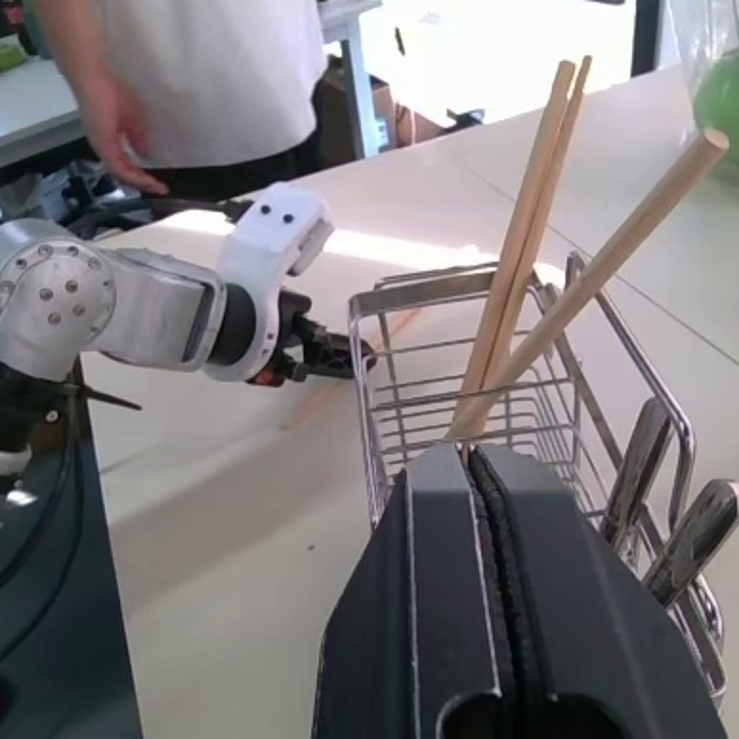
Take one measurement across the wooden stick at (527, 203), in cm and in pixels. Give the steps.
Actual size ≈ 14.2 cm
Edges: (471, 390), (569, 64)
Size in the image = sqrt((569 - 471)^2 + (390 - 64)^2) = 340 px
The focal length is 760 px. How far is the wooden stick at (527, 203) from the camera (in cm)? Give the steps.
Depth = focal length * actual size / size in the image = 760 * 14.2 / 340 = 31.7 cm
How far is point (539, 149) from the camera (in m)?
0.319
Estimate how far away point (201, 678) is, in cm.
36.5
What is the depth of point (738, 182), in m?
0.631
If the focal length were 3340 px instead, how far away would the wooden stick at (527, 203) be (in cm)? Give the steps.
Depth = focal length * actual size / size in the image = 3340 * 14.2 / 340 = 139.5 cm
